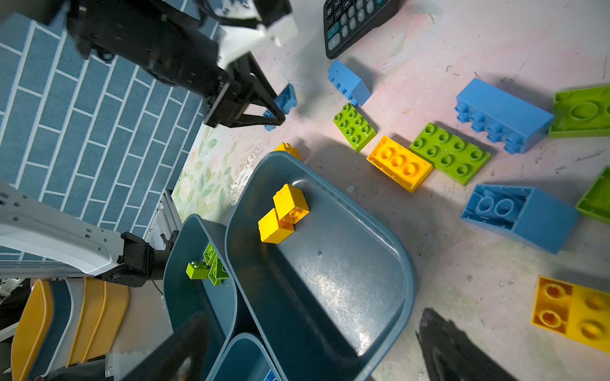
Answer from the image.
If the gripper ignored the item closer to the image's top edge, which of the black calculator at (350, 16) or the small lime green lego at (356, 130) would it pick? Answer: the small lime green lego
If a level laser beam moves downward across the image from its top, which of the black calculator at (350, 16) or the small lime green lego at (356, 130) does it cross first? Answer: the black calculator
